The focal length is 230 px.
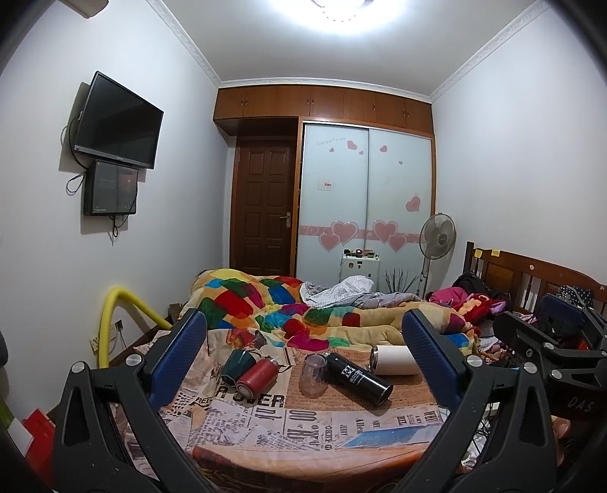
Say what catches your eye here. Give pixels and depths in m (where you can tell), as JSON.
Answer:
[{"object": "colourful patchwork quilt", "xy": [288, 311], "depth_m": 1.093}, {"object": "dark green cup", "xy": [237, 363], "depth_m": 0.499}, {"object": "white flask", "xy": [393, 359], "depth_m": 0.510}, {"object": "yellow tube", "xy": [106, 322]}, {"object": "black flask", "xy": [359, 377], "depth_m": 0.464}, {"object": "clear cup", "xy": [314, 374]}]

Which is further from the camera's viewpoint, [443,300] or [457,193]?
[457,193]

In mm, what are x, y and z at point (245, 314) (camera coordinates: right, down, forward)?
(-248, 293, 935)

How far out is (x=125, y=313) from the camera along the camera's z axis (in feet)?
3.814

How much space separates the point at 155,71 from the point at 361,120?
2.063m

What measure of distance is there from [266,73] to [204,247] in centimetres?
211.3

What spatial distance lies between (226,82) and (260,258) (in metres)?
2.336

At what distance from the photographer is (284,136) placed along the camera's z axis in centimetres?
288.5

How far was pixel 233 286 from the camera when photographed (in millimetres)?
1092

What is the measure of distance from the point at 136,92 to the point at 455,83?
2.749 meters

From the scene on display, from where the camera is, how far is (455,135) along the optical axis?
68.91 inches

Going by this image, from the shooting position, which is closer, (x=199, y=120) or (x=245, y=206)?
(x=199, y=120)

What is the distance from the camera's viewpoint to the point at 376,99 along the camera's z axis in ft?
7.172

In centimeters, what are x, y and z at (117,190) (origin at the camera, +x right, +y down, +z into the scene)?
(-105.7, -30.9, 98.6)

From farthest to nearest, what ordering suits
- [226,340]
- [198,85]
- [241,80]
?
[241,80], [198,85], [226,340]

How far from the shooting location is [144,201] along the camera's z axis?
1355 millimetres

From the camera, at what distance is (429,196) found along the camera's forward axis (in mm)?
2315

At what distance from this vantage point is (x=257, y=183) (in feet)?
9.825
